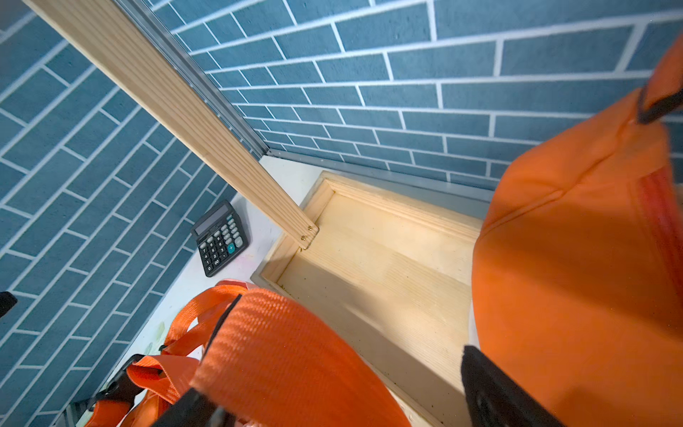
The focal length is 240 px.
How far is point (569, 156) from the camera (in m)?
0.134
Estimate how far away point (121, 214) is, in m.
0.522
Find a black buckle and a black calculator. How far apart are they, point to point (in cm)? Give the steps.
Black buckle: pixel (122, 390), depth ≈ 28.3 cm
Black calculator: pixel (219, 235), depth ≈ 56.3 cm
Gap across the image ≈ 15.9 cm
Depth gap = 56.3 - 28.3 = 28.0 cm
Total distance = sqrt(gap across the image^2 + depth gap^2) = sqrt(15.9^2 + 28.0^2) = 32.2 cm
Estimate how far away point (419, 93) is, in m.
0.312
